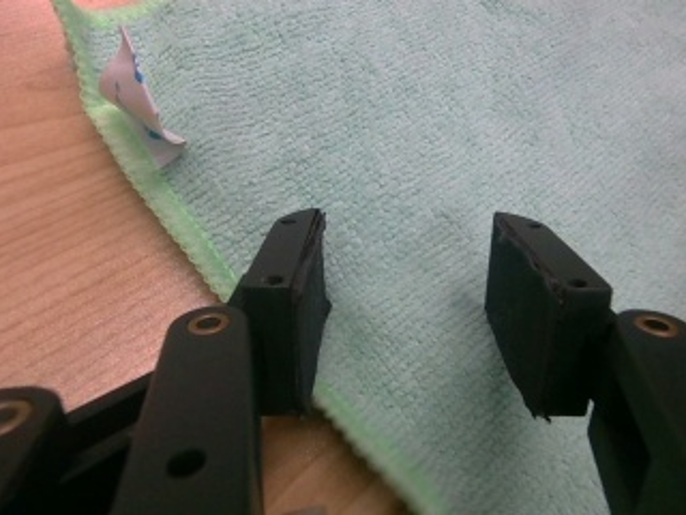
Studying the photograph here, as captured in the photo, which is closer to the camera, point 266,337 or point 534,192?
point 266,337

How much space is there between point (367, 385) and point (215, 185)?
5.5 cm

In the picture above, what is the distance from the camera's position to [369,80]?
0.438ft

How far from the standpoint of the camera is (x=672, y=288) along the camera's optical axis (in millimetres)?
119

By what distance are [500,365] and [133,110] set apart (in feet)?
0.314

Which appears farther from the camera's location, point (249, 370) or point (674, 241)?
point (674, 241)

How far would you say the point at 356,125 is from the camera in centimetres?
12.4

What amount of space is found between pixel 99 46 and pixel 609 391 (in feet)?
0.431

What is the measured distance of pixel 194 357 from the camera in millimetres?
66

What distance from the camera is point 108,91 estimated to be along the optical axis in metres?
0.106

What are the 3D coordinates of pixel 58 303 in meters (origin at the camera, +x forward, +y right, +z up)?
(0.102, -0.060, -0.010)

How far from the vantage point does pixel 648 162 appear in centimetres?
14.7

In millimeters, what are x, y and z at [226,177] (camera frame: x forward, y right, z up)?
(107, -26, 18)

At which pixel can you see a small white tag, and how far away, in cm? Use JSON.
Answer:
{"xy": [142, 101], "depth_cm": 10.0}

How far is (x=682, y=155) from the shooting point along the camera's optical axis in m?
0.153

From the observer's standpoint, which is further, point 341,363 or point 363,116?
point 363,116

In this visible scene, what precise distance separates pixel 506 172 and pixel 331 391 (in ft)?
0.260

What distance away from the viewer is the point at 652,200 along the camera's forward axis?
0.137 m
